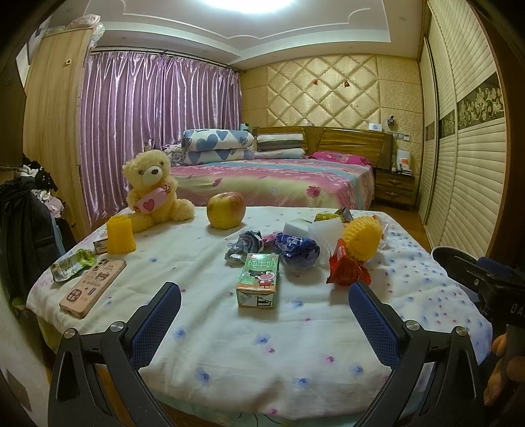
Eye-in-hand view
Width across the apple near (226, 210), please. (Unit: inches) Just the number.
3.7
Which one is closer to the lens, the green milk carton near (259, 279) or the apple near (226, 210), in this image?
green milk carton
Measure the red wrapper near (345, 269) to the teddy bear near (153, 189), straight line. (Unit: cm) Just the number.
47.3
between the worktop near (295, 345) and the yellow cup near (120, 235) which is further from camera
yellow cup
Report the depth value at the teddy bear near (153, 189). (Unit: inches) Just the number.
18.2
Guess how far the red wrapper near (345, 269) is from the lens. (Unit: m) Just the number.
0.251
